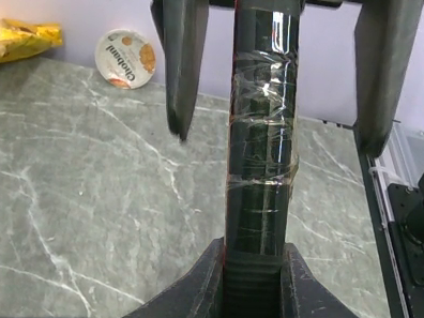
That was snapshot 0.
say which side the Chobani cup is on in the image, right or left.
Left.
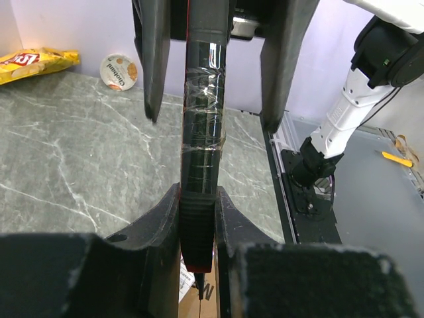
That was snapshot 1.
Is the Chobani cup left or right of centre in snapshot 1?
Left.
